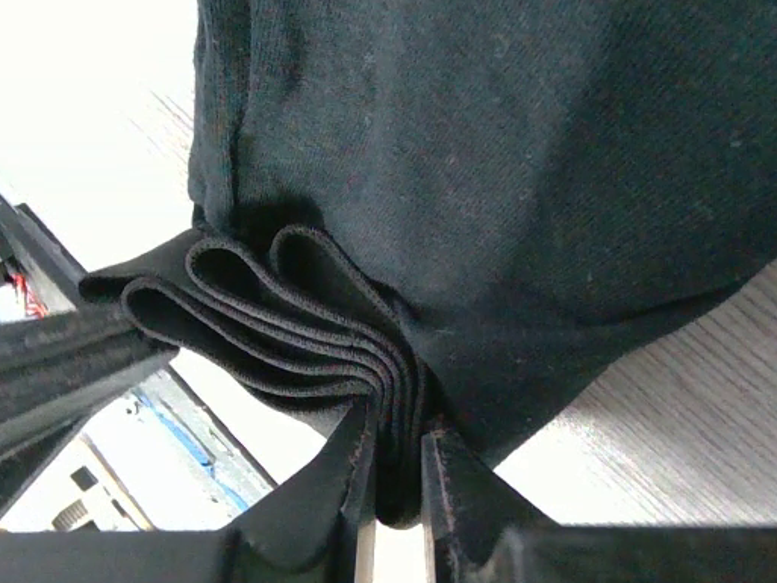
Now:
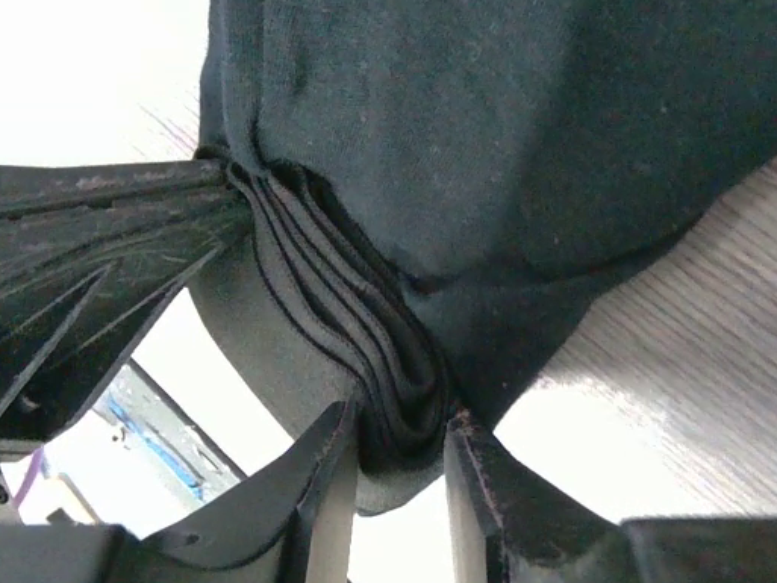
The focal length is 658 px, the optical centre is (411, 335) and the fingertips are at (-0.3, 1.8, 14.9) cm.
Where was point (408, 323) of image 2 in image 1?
[403, 355]
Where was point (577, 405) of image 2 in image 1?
[608, 442]
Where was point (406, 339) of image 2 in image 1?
[402, 366]
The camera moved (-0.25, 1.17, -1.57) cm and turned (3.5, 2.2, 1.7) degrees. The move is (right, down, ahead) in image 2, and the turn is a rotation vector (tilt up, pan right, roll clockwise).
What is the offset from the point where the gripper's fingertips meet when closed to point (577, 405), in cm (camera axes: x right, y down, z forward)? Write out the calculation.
In image 1: (608, 442)
Lens distortion: small
Without the rotation = (608, 442) rotated by (-3.5, -2.2, -1.7) degrees = (587, 477)
Shift in y = 477 - 405 = 72 px
Pixels from centre = 477 - 335 = 142 px
Depth = (focal length × move down - pixels from centre × move ahead) / shift = (658 × 1.17 - 142 × (-1.57)) / 72 = (769.86 - (-222.94)) / 72 = 992.8 / 72 = 13.8 cm
Right of the camera = (x - centre x) × depth / focal length = (577 - 411) × 13.8 / 658 = 3.5 cm
Down from the camera = (y - centre y) × depth / focal length = (405 - 335) × 13.8 / 658 = 1.5 cm
Offset = (right, down, depth) - fingertips = (3.5, 1.5, 13.8) - (-0.3, 1.8, 14.9) = (3.8, -0.3, -1.1) cm
Between the fingers? maybe
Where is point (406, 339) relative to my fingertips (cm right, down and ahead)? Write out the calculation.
In image 1: (402, 366)
Lens distortion: small
Without the rotation = (402, 366) rotated by (-3.5, -2.2, -1.7) degrees = (378, 407)
Shift in y = 407 - 339 = 68 px
Pixels from centre = 407 - 335 = 72 px
Depth = (focal length × move down - pixels from centre × move ahead) / shift = (658 × 1.17 - 72 × (-1.57)) / 68 = (769.86 - (-113.04)) / 68 = 882.9 / 68 = 13.0 cm
Right of the camera = (x - centre x) × depth / focal length = (406 - 411) × 13.0 / 658 = -0.1 cm
Down from the camera = (y - centre y) × depth / focal length = (339 - 335) × 13.0 / 658 = 0.1 cm
Offset = (right, down, depth) - fingertips = (-0.1, 0.1, 13.0) - (-0.3, 1.8, 14.9) = (0.2, -1.7, -1.9) cm
Between the fingers? no
